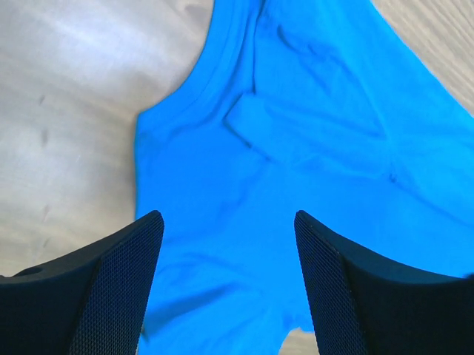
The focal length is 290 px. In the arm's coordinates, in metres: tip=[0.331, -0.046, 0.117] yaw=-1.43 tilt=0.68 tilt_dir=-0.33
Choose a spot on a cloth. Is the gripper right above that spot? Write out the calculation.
Cloth: pixel (305, 109)
Going straight down, the gripper lands at: (188, 165)
Gap right in the image ≈ 0.111 m
Gap up in the image ≈ 0.044 m
Image right, in the arm's axes = (cos(yaw), sin(yaw)) = (cos(-1.43), sin(-1.43)) = (0.140, -0.990)
Image up, in the arm's axes = (-sin(yaw), cos(yaw)) = (0.990, 0.140)
Move = gap right * image right + gap up * image up = 0.111 * (0.140, -0.990) + 0.044 * (0.990, 0.140) = (0.059, -0.104) m
New position = tip + move = (0.331, -0.046) + (0.059, -0.104) = (0.390, -0.150) m
Length of the move = sqrt(0.059^2 + (-0.104)^2) = 0.120 m
Lined up (within 0.02 m)? 0.120 >= 0.02, so no
